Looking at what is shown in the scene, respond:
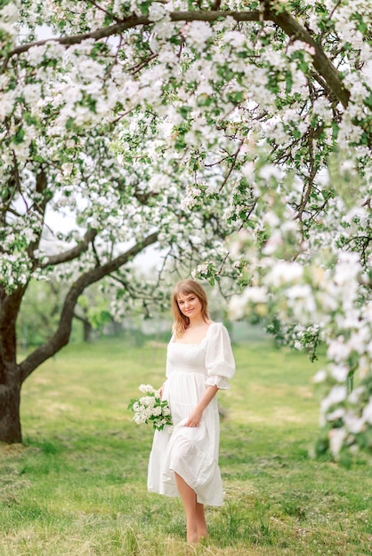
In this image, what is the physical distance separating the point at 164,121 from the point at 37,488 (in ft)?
16.4

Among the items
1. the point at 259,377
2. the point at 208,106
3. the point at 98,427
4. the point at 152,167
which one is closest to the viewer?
the point at 208,106

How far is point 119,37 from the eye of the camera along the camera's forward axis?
16.4 ft

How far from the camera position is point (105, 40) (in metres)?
4.80

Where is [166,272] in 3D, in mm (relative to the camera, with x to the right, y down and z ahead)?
(-363, -110, 12562)

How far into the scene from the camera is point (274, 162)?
20.6 ft

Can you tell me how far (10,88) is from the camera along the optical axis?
4.25 m

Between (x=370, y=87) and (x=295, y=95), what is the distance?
3.45 ft

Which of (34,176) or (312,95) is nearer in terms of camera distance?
(312,95)

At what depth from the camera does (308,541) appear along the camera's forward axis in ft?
20.2

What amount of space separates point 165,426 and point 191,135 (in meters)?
2.85

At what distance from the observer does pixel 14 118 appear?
505cm

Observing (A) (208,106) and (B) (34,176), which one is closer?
(A) (208,106)

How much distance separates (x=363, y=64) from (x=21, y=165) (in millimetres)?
5542

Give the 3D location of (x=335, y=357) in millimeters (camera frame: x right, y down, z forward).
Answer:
(708, 376, 3125)

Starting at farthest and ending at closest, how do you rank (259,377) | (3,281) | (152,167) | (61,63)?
(259,377)
(152,167)
(3,281)
(61,63)

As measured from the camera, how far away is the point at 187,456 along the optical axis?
18.6ft

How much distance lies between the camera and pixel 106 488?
8539 mm

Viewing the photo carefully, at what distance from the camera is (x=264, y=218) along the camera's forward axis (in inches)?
152

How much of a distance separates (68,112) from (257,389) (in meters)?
19.1

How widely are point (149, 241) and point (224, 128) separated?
5257 millimetres

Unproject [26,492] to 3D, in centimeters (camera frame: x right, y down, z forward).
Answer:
(-196, 264, 812)

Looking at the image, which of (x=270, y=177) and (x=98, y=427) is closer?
(x=270, y=177)
